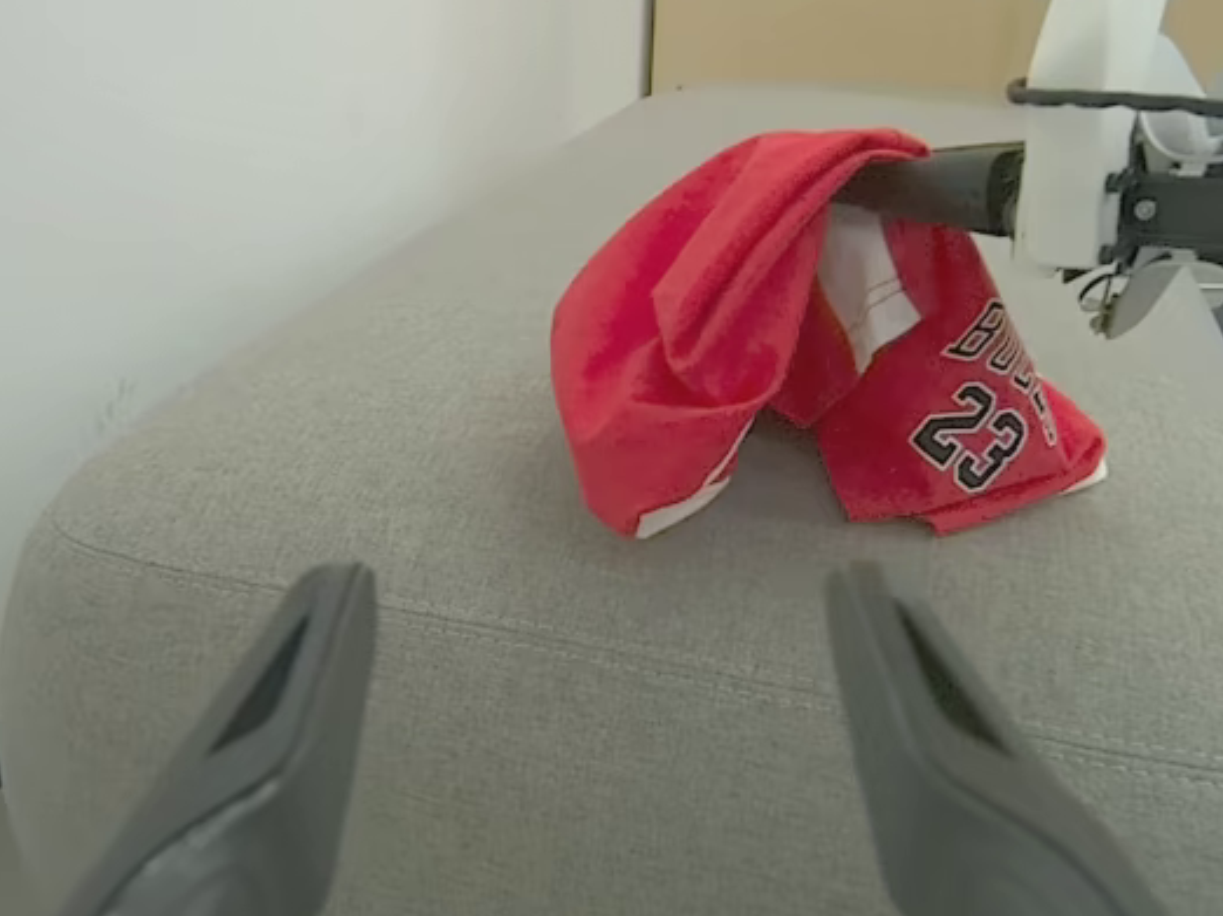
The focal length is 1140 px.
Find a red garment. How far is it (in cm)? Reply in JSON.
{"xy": [786, 305], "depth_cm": 35.7}
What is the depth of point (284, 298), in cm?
103.4
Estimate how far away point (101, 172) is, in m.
0.79
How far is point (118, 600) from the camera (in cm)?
44.5
